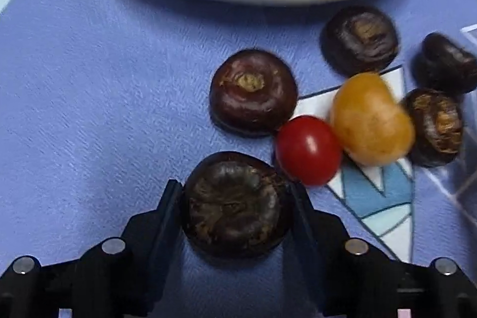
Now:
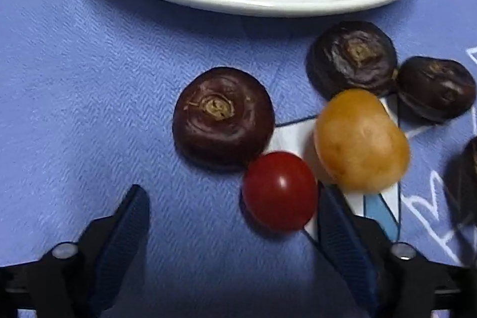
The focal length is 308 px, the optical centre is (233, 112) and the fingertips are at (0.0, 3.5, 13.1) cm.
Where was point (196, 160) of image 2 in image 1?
[233, 128]
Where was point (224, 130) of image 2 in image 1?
[257, 99]
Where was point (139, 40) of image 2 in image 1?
[170, 31]
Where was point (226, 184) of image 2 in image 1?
[259, 149]
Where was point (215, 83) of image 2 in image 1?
[245, 61]
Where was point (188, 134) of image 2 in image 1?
[225, 105]
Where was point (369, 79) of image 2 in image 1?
[376, 53]
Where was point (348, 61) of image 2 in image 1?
[357, 39]
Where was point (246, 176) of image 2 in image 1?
[277, 140]
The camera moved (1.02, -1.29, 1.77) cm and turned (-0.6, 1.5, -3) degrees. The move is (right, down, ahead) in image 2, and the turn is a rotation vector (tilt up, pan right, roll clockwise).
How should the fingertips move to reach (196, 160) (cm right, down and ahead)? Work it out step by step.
Same point in image 1: (233, 128)
Lens distortion: small
Without the rotation = (233, 128) rotated by (0.6, -1.5, 3) degrees = (224, 125)
Disparity in y = 125 - 160 = -35 px
Pixels from centre = 125 - 112 = 13 px
Depth = (focal length * move down - pixels from centre * move ahead) / disparity = (308 * (-1.29) - 13 * 1.77) / (-35) = (-397.32 - 23.01) / (-35) = -420.33 / (-35) = 12.0 cm
Right of the camera = (x - centre x) * depth / focal length = (196 - 233) * 12.0 / 308 = -1.4 cm
Down from the camera = (y - centre y) * depth / focal length = (160 - 112) * 12.0 / 308 = 1.9 cm
From the fingertips = (right, down, depth) - fingertips = (-1.4, 1.9, 12.0) - (0.0, 3.5, 13.1) = (-1.4, -1.6, -1.1) cm
Between the fingers? maybe
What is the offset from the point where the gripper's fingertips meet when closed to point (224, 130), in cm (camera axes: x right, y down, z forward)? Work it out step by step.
Same point in image 1: (257, 99)
Lens distortion: small
Without the rotation = (257, 99) rotated by (0.6, -1.5, 3) degrees = (250, 97)
Disparity in y = 97 - 130 = -33 px
Pixels from centre = 97 - 112 = -15 px
Depth = (focal length * move down - pixels from centre * move ahead) / disparity = (308 * (-1.29) - (-15) * 1.77) / (-33) = (-397.32 - (-26.55)) / (-33) = -370.77 / (-33) = 11.2 cm
Right of the camera = (x - centre x) * depth / focal length = (224 - 233) * 11.2 / 308 = -0.3 cm
Down from the camera = (y - centre y) * depth / focal length = (130 - 112) * 11.2 / 308 = 0.7 cm
From the fingertips = (right, down, depth) - fingertips = (-0.3, 0.7, 11.2) - (0.0, 3.5, 13.1) = (-0.3, -2.8, -1.9) cm
Between the fingers? no
